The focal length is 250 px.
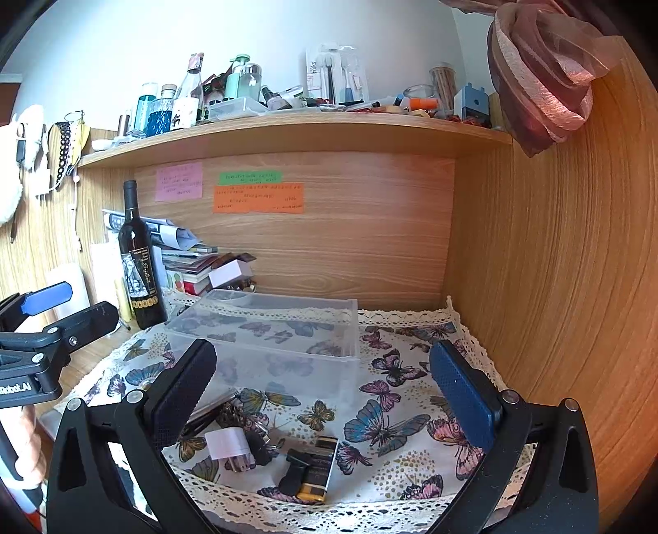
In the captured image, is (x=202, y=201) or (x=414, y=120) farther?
(x=202, y=201)

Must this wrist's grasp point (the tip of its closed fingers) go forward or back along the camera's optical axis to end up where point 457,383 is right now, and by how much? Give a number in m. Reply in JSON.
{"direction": "back", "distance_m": 0.052}

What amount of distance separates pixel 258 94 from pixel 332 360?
43.7 centimetres

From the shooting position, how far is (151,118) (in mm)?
301

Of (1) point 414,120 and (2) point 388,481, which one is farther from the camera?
(1) point 414,120

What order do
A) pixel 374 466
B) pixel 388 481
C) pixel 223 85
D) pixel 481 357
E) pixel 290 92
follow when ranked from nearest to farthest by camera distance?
1. pixel 388 481
2. pixel 374 466
3. pixel 290 92
4. pixel 481 357
5. pixel 223 85

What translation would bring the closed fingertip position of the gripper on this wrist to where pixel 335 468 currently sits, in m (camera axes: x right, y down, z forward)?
(0.011, 0.155, 0.063)

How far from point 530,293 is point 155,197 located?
0.765 meters

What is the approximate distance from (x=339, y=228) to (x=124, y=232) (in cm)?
43.0

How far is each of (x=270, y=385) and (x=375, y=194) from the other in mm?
397

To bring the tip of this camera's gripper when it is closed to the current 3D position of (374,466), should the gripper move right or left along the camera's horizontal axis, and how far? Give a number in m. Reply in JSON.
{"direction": "right", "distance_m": 0.047}

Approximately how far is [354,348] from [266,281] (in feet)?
1.086

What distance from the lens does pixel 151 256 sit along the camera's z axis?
15.84 inches

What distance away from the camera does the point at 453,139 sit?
0.938 ft

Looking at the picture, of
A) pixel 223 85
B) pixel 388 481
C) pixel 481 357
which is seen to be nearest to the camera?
pixel 388 481

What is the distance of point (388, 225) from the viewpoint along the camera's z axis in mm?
506

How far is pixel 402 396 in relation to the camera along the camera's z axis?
0.294 m

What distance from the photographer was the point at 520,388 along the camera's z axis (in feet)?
0.707

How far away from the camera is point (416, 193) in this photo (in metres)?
0.478

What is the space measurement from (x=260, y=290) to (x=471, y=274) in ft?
1.449

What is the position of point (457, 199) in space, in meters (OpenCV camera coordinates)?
(0.273, -0.148, 0.452)

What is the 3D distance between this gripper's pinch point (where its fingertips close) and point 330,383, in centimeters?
17.5

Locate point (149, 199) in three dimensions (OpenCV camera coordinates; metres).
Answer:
(-0.451, -0.188, 0.527)

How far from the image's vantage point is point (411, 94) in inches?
12.83

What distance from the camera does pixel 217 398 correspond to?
0.265 metres

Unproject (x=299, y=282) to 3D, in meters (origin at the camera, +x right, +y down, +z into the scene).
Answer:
(-0.052, 0.022, 0.559)

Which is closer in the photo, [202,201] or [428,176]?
[428,176]
